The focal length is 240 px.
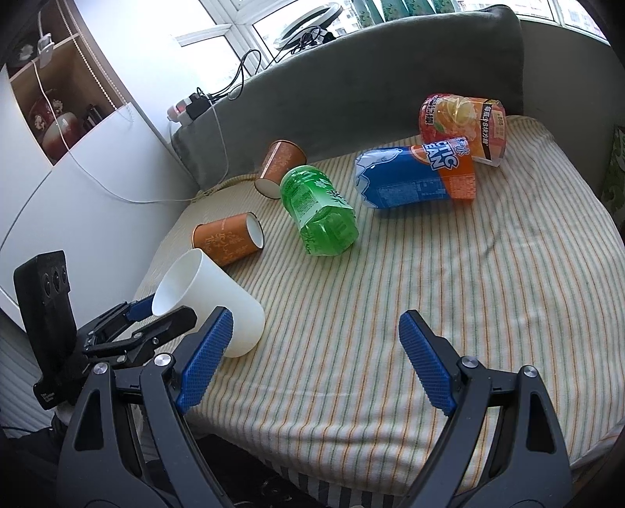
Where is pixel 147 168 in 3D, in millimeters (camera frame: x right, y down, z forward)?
(-481, -227, 548)

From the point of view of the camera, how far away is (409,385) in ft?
0.456

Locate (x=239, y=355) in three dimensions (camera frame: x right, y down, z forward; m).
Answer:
(-0.076, 0.110, 0.218)

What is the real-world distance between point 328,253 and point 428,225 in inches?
4.25

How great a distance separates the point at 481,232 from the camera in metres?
0.185

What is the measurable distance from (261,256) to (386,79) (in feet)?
1.155

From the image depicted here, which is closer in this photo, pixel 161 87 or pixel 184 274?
pixel 184 274

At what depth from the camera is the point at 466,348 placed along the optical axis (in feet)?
0.442

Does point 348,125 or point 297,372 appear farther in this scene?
point 348,125

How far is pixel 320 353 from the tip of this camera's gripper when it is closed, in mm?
80

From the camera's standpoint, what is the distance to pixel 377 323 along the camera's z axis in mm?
184

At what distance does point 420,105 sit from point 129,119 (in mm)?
747

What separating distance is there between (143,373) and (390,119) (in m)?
0.461

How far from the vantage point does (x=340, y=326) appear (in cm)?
19.8

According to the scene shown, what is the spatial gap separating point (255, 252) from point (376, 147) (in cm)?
26.5

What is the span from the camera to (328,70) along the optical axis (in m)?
0.336

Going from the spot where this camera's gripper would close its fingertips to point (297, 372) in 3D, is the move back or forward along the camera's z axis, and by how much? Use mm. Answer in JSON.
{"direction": "forward", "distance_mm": 56}

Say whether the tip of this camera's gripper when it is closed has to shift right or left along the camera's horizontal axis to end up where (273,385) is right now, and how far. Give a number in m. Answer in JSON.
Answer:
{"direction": "left", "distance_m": 0.037}

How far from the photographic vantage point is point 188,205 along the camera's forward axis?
67.0 centimetres

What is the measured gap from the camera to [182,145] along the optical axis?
561 mm

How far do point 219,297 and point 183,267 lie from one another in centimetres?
5.7

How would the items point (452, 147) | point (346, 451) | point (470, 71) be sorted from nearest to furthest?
point (346, 451) → point (452, 147) → point (470, 71)

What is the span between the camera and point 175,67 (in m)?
0.564

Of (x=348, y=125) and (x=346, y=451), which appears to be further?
(x=348, y=125)

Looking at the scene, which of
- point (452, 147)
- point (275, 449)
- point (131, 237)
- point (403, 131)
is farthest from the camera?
point (131, 237)

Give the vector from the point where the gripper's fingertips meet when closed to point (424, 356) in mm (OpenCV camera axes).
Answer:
(43, 7, -48)

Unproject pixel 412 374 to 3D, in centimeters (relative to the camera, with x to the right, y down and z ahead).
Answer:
(7.0, 9.0, 14.4)
